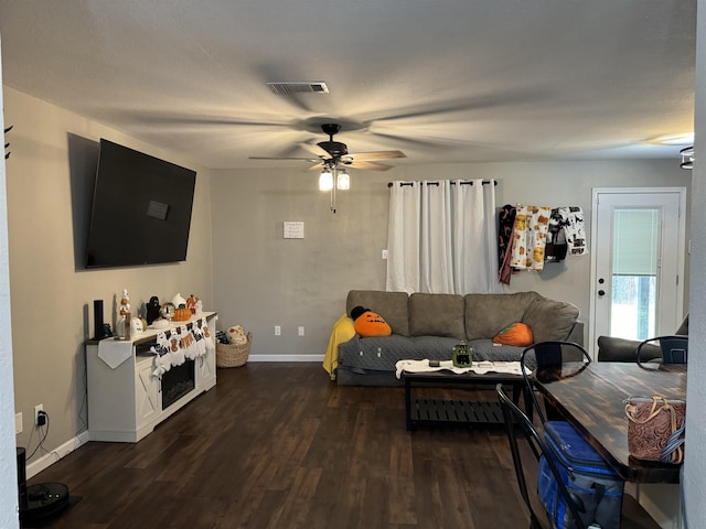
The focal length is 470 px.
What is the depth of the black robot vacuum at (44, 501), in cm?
248.2
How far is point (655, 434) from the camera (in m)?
1.326
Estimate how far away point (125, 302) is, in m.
3.561
